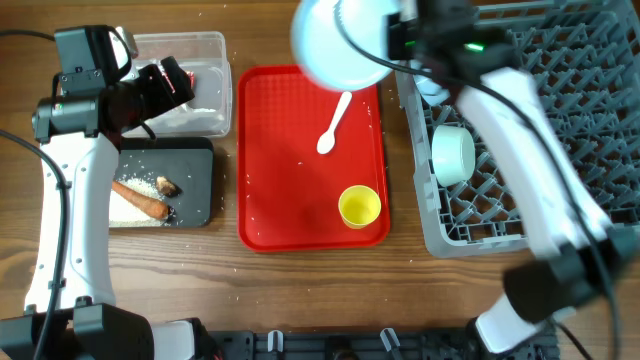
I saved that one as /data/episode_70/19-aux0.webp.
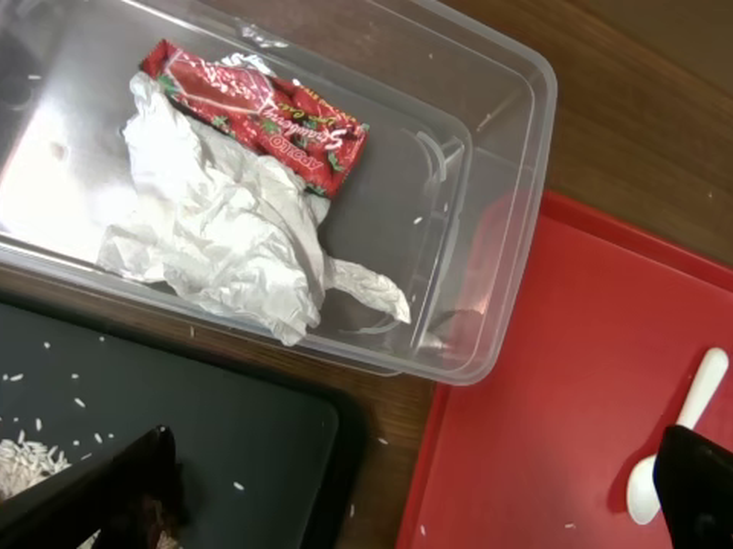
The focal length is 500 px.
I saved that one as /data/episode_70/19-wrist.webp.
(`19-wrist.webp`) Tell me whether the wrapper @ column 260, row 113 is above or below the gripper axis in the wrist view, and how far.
2.8 cm up.
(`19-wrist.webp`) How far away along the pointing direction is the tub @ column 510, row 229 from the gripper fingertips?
17.1 cm.
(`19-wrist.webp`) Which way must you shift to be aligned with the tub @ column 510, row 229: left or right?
Right.
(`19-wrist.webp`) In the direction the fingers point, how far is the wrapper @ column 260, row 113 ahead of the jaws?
24.7 cm.
